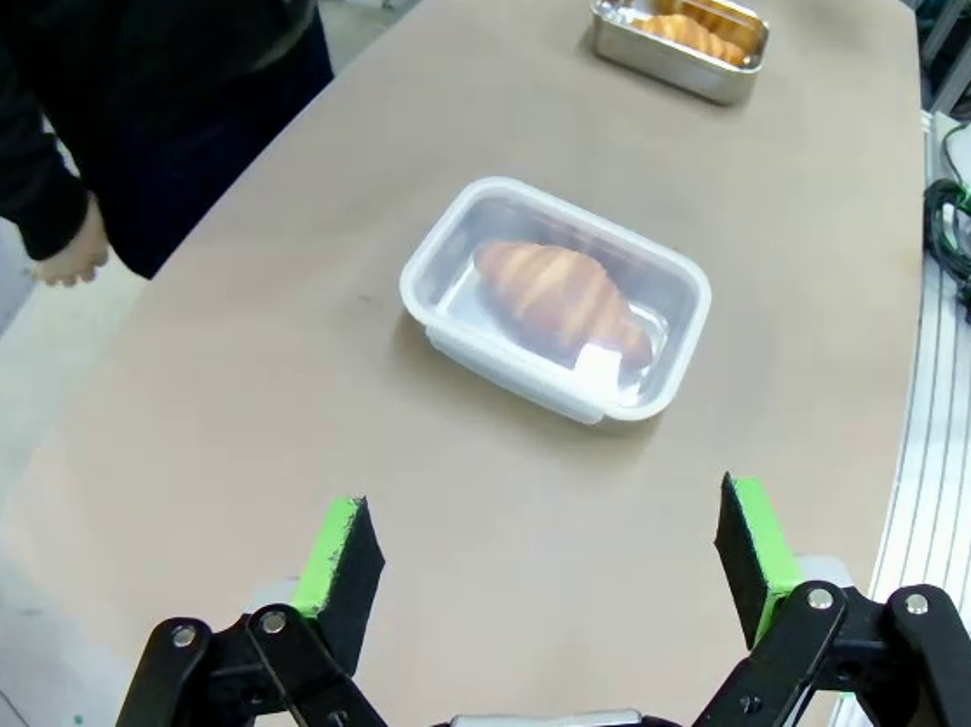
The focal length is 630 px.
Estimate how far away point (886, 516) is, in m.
0.43
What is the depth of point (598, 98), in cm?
60.2
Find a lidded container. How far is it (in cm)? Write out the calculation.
Location: (555, 300)
Edges: (424, 241), (685, 365)
Size in the image = sqrt((685 - 424)^2 + (365 - 241)^2) = 289 px
True size ≈ 20.4 cm
Distance from the camera = focal length * true size / size in the image = 630 * 20.4 / 289 = 44.5 cm
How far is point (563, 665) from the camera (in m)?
0.36
